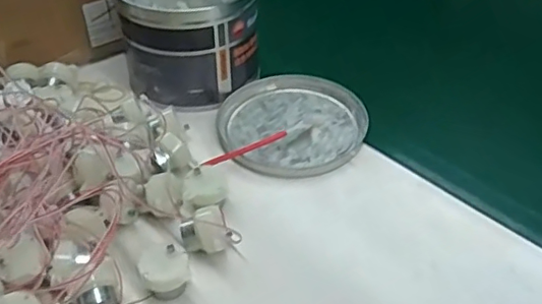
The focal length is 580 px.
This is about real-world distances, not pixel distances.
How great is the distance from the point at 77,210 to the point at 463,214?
279mm

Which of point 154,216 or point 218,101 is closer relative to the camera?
point 154,216

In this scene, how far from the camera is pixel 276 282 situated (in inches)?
15.62

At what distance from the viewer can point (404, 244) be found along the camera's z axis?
1.372 ft

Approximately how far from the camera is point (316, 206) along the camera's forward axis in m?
0.442

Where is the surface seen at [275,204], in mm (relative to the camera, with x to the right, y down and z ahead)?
(3, 41, 448)

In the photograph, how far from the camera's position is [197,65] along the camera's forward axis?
51.2 centimetres

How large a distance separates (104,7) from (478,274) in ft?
1.373

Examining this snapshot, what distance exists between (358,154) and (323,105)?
2.88 inches

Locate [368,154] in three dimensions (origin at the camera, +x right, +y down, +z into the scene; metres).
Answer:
(0.081, 0.002, 0.486)

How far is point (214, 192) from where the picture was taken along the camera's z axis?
0.427 m

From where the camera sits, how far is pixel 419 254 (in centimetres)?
41.2

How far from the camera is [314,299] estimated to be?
38.4cm

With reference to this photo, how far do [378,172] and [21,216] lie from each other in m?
0.266

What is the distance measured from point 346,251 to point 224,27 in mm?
215

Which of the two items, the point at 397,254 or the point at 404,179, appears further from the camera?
the point at 404,179

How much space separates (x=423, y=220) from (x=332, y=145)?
0.106m

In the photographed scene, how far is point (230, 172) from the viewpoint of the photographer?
46.8 cm

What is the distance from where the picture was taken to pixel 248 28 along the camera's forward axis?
1.697ft

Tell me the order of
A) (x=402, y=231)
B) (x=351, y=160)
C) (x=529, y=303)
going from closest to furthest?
(x=529, y=303)
(x=402, y=231)
(x=351, y=160)

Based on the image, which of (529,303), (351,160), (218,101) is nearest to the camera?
(529,303)

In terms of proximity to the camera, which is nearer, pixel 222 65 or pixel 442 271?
pixel 442 271

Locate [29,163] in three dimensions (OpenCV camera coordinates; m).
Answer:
(-0.170, 0.008, 0.413)
